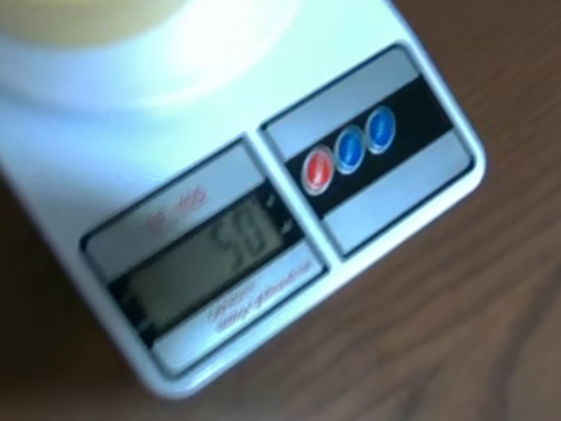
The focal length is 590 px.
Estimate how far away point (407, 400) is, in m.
0.219
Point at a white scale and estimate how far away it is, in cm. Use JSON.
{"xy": [228, 152], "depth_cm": 20.3}
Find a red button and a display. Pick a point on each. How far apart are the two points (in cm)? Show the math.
Red button: at (321, 161), depth: about 20.9 cm
Display: at (228, 246), depth: about 20.0 cm
Difference in the image plane: about 4.5 cm
Depth difference = 20.9 - 20.0 = 0.9 cm
Total distance = sqrt(difference in the image plane^2 + depth difference^2) = sqrt(4.5^2 + 0.9^2) = 4.6 cm
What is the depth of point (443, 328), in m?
0.226
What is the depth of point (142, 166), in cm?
19.6
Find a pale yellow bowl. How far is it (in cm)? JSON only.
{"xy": [86, 19], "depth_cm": 15.5}
